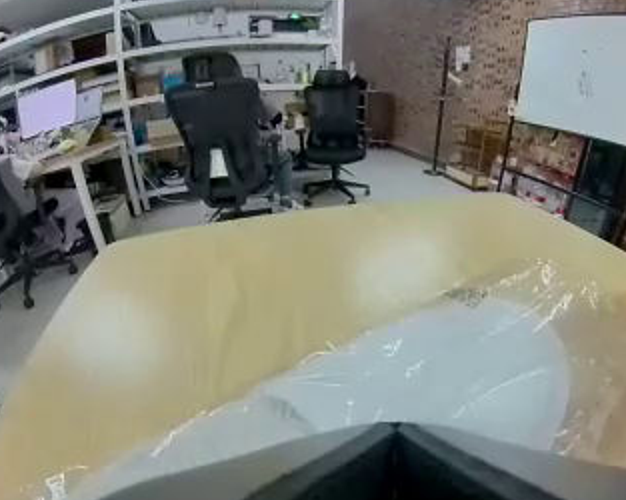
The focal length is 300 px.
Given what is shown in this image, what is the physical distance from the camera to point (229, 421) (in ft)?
0.48

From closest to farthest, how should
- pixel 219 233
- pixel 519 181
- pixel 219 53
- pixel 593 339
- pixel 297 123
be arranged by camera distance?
pixel 593 339 → pixel 219 233 → pixel 219 53 → pixel 519 181 → pixel 297 123

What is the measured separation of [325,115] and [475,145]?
1.71 meters

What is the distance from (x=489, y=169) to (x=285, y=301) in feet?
10.88

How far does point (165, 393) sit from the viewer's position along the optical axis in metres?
0.17

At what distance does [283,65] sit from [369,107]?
297.8cm

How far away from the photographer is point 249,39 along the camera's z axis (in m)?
2.37

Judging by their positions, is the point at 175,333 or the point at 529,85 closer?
the point at 175,333

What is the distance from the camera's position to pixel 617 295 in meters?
0.18

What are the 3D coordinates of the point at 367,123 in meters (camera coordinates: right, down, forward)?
(0.908, -2.339, 5.320)

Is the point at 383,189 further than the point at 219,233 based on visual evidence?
Yes

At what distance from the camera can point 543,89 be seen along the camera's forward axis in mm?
1745

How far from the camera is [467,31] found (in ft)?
9.64

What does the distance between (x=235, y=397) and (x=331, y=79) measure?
281.9 cm

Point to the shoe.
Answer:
(449,379)

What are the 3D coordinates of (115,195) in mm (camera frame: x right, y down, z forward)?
(-1778, -505, 2610)

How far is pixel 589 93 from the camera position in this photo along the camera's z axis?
138.3 cm

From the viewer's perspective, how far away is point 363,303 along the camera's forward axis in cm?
22.6
